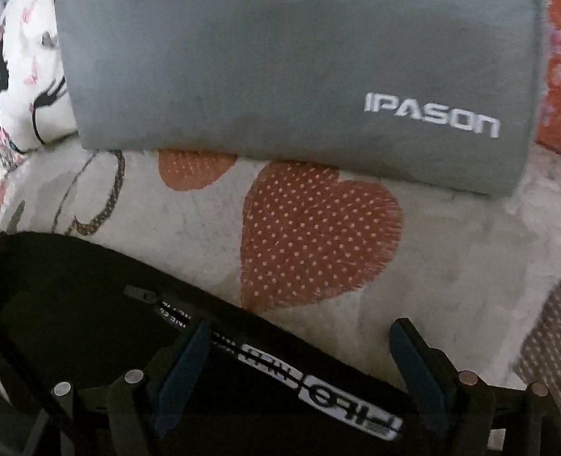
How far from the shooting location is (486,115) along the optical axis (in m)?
0.100

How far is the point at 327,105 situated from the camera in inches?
5.29

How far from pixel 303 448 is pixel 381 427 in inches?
1.31

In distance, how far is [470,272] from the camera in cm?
11.2

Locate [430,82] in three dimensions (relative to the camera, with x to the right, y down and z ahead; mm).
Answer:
(70, -72, 106)

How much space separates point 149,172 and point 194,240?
8.0 centimetres

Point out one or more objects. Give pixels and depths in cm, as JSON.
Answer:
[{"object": "pants", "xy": [93, 318], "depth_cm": 13.6}, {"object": "white printed label strip", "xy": [340, 404], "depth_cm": 9.1}, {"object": "grey IPASON sleeve bag", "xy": [304, 57], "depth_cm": 12.4}]

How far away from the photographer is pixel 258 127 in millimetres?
156

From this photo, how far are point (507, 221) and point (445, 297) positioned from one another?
63 millimetres

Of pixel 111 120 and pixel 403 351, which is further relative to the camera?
pixel 111 120

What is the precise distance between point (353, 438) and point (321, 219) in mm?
106

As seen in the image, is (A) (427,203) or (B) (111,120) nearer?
(A) (427,203)

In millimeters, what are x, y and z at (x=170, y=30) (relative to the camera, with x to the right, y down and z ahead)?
(-73, -128, 135)

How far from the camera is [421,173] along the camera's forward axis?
0.133 meters

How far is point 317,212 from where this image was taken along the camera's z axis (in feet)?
0.474

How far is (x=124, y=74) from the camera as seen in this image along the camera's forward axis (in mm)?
163

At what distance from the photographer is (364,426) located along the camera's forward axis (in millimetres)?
85

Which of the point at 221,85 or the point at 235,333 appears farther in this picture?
the point at 221,85
